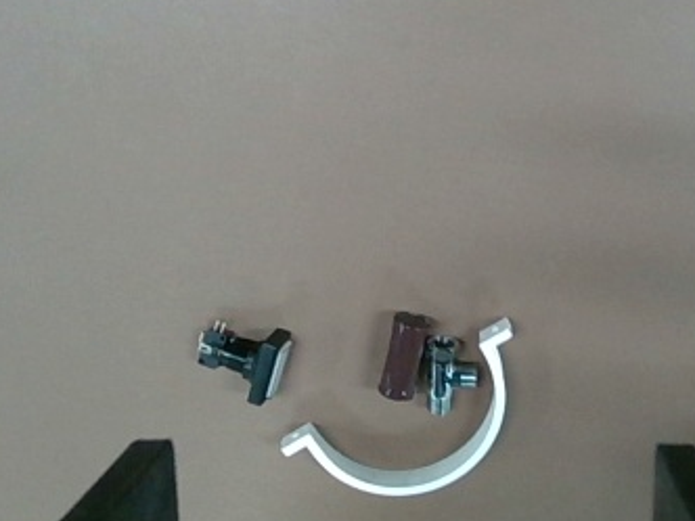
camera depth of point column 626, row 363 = 626 mm.
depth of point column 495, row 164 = 590 mm.
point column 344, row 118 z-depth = 589 mm.
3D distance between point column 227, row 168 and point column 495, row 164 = 196 mm.
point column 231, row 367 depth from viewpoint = 631 mm.
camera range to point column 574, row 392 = 637 mm.
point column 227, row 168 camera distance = 608 mm.
